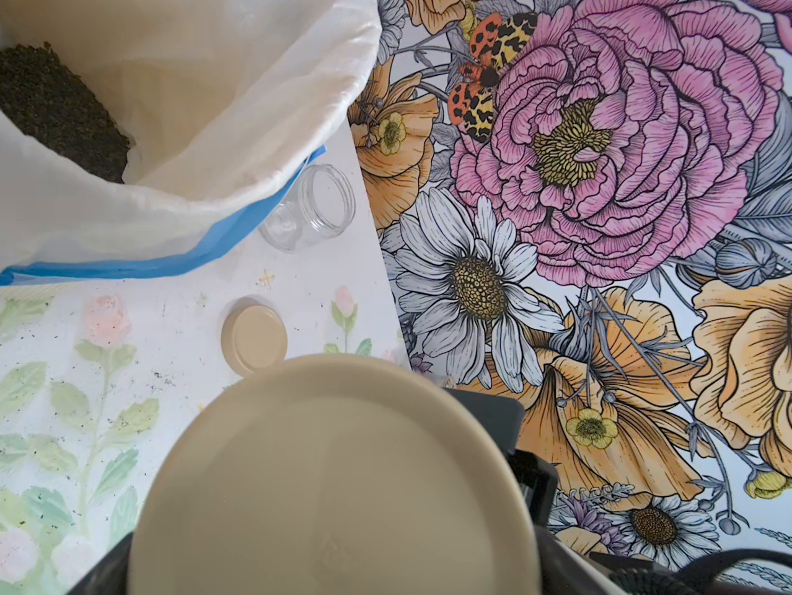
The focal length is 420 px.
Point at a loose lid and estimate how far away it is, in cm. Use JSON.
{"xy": [255, 337], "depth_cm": 50.0}
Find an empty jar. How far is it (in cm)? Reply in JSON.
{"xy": [310, 216], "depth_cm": 48.5}
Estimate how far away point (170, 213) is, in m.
0.149
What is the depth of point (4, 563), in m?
0.322
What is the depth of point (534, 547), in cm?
7.9
